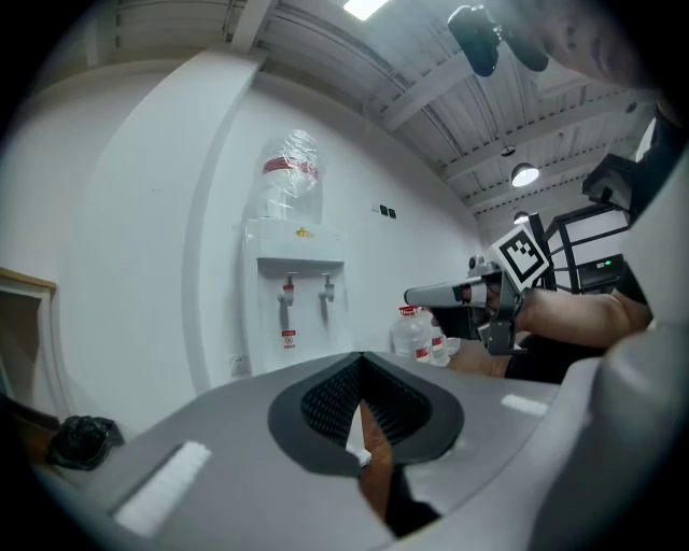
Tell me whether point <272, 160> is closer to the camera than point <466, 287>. no
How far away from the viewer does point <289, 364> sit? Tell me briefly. The range from the camera to point <289, 364> is 359 mm.
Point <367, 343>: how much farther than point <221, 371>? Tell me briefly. Behind point <221, 371>, at a greater camera distance, sits point <367, 343>, by 513 mm.
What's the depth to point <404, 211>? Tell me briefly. The estimated depth of point <404, 211> from the camera is 1707 mm.
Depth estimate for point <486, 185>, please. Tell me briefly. From the lens, point <486, 185> is about 3605 mm away.
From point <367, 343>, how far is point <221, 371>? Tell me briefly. Going straight from point <367, 343> to point <221, 371> covers 849 mm.
